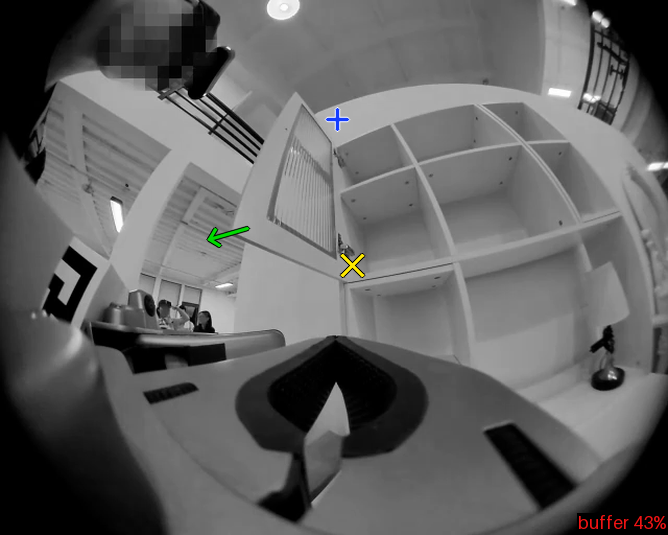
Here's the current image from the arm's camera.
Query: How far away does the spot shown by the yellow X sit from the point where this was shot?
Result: 0.49 m.
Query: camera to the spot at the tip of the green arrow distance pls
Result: 2.50 m.
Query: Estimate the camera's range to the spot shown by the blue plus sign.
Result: 1.30 m.
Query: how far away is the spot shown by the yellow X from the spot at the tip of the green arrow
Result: 3.18 m.
